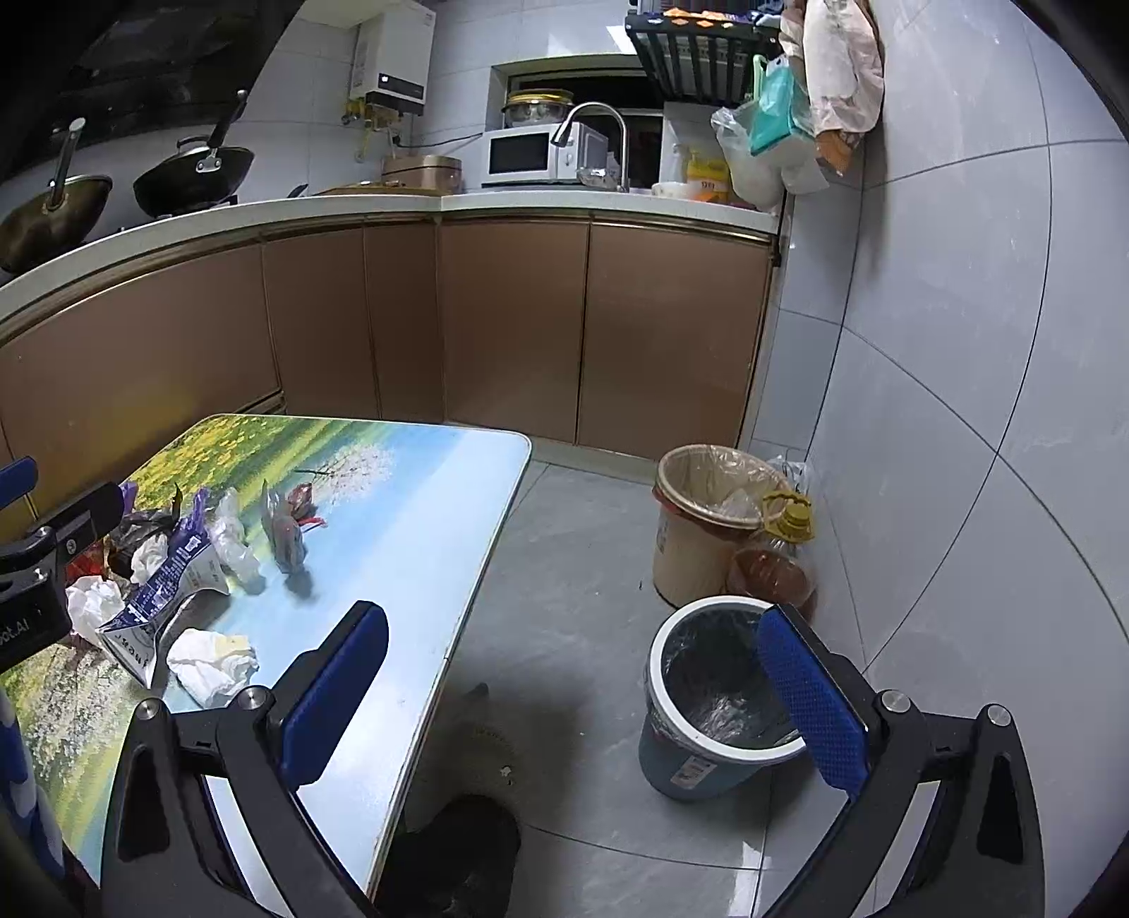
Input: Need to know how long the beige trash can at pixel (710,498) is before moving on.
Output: ~0.338 meters.
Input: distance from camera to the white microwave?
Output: ~1.311 meters.
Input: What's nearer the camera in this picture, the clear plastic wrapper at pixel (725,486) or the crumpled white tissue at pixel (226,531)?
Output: The crumpled white tissue.
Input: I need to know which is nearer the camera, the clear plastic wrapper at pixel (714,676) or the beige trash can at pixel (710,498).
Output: The clear plastic wrapper.
